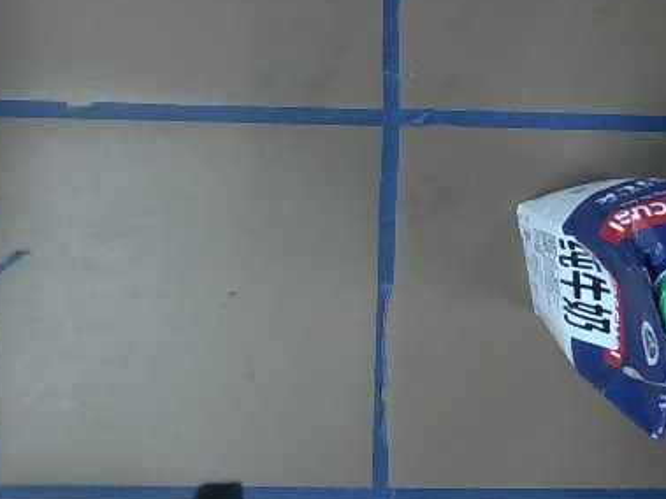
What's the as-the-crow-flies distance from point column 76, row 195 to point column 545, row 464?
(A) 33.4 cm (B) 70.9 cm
A
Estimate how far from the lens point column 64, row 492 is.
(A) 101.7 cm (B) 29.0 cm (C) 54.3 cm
C
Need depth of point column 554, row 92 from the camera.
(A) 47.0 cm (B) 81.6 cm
A
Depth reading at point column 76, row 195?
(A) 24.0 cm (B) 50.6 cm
B
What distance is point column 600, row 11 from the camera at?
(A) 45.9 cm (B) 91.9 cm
A
